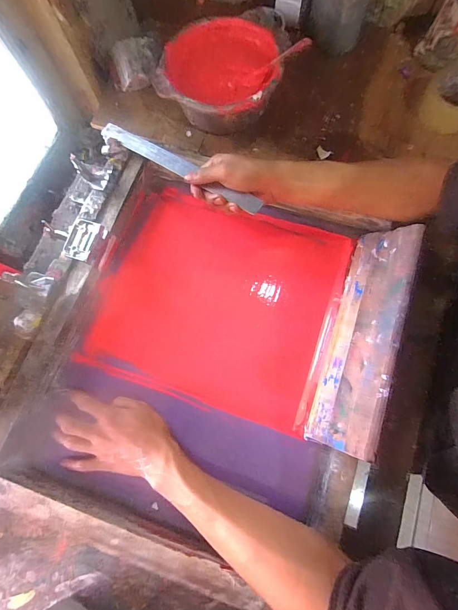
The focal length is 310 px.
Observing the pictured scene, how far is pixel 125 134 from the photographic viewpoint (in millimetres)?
500

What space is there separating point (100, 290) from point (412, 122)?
604 millimetres

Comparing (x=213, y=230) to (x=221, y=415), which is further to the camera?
(x=213, y=230)

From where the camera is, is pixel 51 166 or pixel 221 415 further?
pixel 51 166

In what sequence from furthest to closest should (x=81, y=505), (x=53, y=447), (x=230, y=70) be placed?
(x=230, y=70), (x=53, y=447), (x=81, y=505)

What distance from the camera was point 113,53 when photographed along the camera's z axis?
0.592 meters

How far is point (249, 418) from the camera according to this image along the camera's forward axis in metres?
0.438

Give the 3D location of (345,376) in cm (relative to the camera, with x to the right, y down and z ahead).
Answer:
(14.8, 9.1, 39.5)

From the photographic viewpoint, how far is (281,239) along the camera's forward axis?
503 millimetres

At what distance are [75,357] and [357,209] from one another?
1.517ft

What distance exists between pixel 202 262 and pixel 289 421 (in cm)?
27.0

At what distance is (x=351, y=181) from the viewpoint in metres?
0.420

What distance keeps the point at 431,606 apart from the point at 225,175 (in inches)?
18.41

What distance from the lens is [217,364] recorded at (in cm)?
46.8

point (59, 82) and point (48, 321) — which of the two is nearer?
point (48, 321)

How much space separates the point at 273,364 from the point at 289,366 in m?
0.023

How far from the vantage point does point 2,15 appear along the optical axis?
1.626 ft

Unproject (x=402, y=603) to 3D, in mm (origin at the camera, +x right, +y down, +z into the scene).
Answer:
(139, 239, 249)

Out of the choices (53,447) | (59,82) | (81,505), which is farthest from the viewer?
(59,82)

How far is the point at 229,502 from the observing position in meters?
0.355

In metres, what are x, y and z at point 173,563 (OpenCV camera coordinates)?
(-0.063, 0.297, 0.359)

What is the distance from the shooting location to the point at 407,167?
1.347 ft

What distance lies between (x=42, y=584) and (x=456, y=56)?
1.021m
